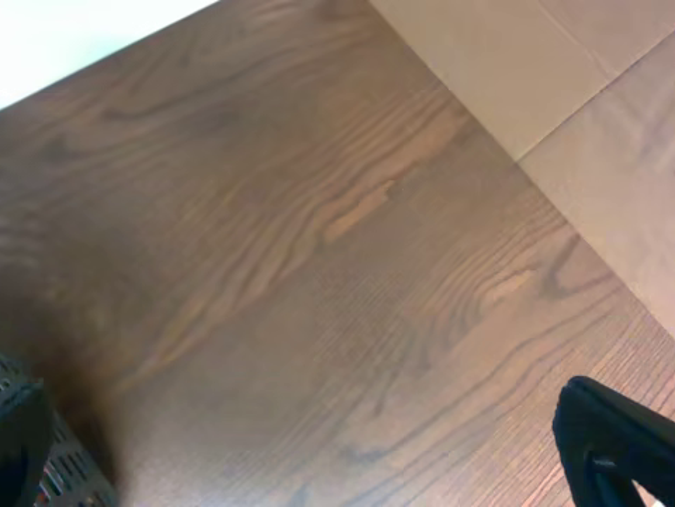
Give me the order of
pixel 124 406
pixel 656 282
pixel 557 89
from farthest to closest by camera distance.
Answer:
pixel 656 282, pixel 557 89, pixel 124 406

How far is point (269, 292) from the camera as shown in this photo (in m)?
0.51

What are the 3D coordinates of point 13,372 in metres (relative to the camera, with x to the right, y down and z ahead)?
(-0.287, 0.105, 0.384)

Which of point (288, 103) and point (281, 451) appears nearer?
point (281, 451)

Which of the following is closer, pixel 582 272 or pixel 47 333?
pixel 47 333

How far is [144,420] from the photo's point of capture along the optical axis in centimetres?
44.6

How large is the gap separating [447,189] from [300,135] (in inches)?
7.79

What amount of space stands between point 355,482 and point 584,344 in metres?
0.32

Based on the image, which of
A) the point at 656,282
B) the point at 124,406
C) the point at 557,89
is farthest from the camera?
the point at 656,282

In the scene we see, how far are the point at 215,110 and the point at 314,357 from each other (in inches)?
12.56

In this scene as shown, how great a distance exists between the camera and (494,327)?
0.55 m

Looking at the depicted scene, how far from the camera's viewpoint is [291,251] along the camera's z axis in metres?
0.52

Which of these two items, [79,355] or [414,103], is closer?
[79,355]

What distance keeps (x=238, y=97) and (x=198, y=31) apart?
10.9cm

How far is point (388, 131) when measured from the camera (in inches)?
23.32

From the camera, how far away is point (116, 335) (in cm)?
46.1

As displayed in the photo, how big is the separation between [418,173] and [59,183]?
0.42 meters

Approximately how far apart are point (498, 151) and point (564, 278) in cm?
18.3

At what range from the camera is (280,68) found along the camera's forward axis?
58.7 cm

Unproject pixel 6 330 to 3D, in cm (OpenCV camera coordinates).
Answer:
(-33.7, 7.8, 44.1)

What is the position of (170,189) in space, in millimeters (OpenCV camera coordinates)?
(-193, -74, 515)

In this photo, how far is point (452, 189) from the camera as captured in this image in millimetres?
588

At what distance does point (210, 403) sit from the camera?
463 mm
